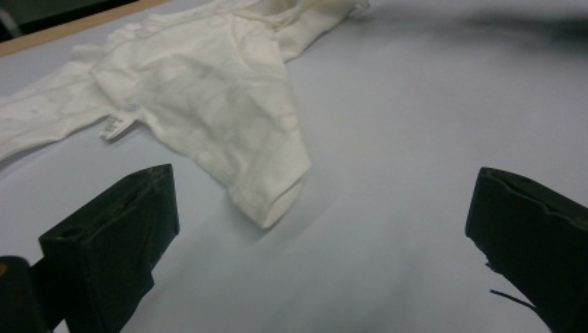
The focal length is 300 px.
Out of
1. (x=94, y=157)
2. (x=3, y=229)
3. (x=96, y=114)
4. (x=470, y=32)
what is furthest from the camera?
(x=470, y=32)

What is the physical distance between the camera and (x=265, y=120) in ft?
0.619

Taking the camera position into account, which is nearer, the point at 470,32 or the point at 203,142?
the point at 203,142

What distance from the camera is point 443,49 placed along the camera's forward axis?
292 mm

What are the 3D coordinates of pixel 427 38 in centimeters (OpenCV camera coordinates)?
(13.7, -13.2, 30.7)

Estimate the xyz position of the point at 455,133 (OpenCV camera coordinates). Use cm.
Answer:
(11.3, -2.3, 20.9)

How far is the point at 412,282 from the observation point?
141 millimetres

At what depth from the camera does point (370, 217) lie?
165mm

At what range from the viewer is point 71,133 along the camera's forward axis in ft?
0.705

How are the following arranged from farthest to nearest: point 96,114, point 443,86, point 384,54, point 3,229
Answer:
point 384,54
point 443,86
point 96,114
point 3,229

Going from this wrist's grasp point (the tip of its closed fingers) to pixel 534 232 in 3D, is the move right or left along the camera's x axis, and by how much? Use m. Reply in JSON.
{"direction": "right", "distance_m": 0.047}

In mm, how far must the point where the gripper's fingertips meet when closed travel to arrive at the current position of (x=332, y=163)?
80

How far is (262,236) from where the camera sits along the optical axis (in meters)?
0.158

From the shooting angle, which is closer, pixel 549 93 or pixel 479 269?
pixel 479 269

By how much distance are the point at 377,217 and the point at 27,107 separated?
0.880ft

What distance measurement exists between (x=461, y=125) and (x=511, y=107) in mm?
50

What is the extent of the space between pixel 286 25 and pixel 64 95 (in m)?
0.199

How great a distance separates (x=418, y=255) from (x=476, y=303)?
1.19 inches

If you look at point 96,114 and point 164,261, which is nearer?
point 164,261

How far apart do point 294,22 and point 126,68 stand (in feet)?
0.512

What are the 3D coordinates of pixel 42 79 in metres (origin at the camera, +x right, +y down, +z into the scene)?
(-0.220, -0.076, 0.261)

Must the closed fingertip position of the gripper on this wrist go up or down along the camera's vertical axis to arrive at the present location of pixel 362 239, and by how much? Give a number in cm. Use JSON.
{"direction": "down", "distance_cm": 3.0}

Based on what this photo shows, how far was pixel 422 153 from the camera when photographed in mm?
197

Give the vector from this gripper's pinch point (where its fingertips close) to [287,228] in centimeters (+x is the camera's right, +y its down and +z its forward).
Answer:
(-1.3, 2.5, 4.7)

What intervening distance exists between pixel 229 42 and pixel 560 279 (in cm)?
25.9

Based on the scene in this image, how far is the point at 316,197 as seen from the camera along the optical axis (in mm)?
174

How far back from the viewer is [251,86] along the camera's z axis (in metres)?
0.202
